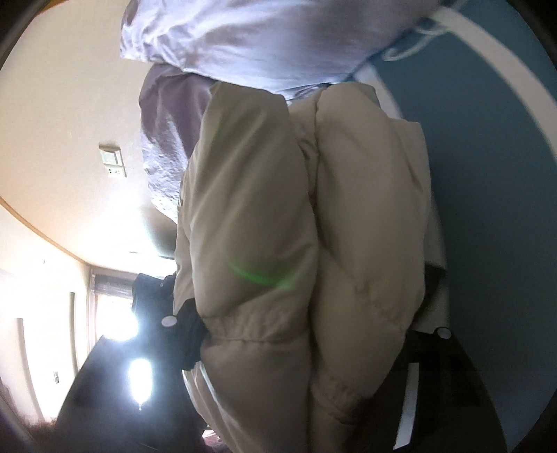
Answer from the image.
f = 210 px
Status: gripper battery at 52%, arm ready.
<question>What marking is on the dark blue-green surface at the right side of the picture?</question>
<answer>It has a pale stripe running across it.</answer>
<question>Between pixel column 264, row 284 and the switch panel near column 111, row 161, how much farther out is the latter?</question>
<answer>~46.8 centimetres</answer>
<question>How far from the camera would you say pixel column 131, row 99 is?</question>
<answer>~34.4 centimetres</answer>
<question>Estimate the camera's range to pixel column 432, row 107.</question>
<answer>~11.4 centimetres</answer>
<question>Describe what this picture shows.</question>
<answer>A bundle of beige cloth is close to the camera between dark gripper parts, with a greyish-lilac fabric and a dark blue-green surface behind it and a pale wall to the left.</answer>
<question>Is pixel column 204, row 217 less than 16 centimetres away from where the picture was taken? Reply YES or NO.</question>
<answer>YES</answer>
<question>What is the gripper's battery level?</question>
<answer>52%</answer>
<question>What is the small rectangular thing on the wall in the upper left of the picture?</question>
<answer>A wall switch or outlet plate</answer>
